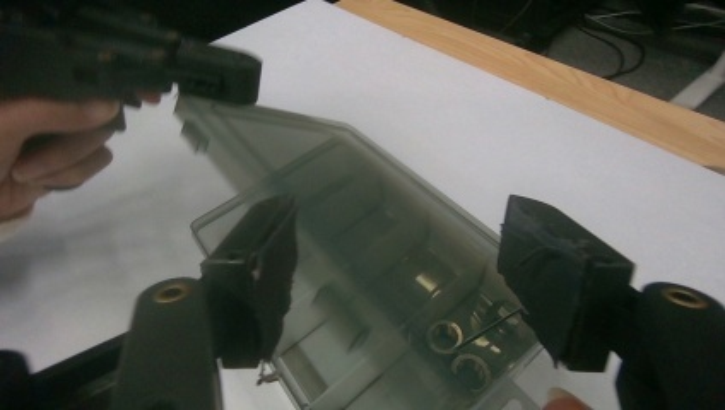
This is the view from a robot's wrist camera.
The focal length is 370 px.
**Please tell me the depth of point (626, 19) as seen from the camera. Measure in cm. Format: JSON**
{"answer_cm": 159.9}

**Estimate the camera's range to point (633, 325). Measure in cm. Format: JSON**
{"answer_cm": 6.4}

**Is the distance from the camera to point (219, 199) greater than the distance to point (279, 212)? Format: JSON**
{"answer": true}

**How much farther than point (418, 35) is point (518, 17) from the camera, in cm? Format: JSON**
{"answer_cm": 97.2}

**Quick one: depth of point (657, 209), in cm? Format: JSON**
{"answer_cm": 26.6}

**I want to know how far point (279, 212) is from point (657, 209). Measure in cm. Format: JSON**
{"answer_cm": 29.2}

**Straight-line distance, point (626, 19) to point (633, 325), in cm? Format: JSON**
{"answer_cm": 206.1}

**How long would a straight line from point (518, 17) to point (418, 35) be, in cm? Format: JSON**
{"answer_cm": 122.9}

